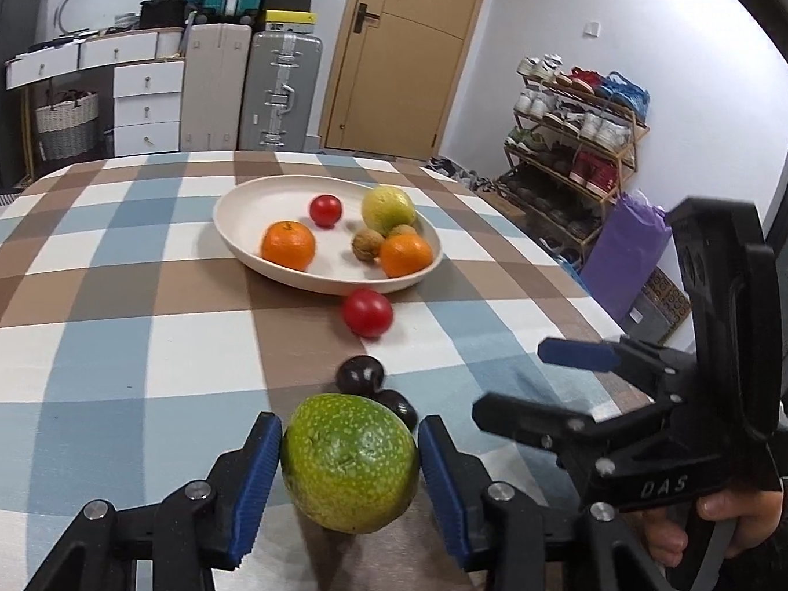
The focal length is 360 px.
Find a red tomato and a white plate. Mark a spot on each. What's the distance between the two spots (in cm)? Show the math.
Red tomato: at (367, 310), depth ~ 22.0 cm
White plate: at (258, 203), depth ~ 33.2 cm
Difference in the image plane ~ 15.3 cm
Depth difference = 33.2 - 22.0 = 11.2 cm
Distance = sqrt(difference in the image plane**2 + depth difference**2) = sqrt(15.3**2 + 11.2**2) = 19.0 cm
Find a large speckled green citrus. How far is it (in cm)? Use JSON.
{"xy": [347, 451], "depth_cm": 10.6}
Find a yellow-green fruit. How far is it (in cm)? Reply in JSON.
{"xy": [386, 205], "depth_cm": 31.1}
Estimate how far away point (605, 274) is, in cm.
124.4
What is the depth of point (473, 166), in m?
2.487
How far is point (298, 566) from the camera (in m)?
0.124
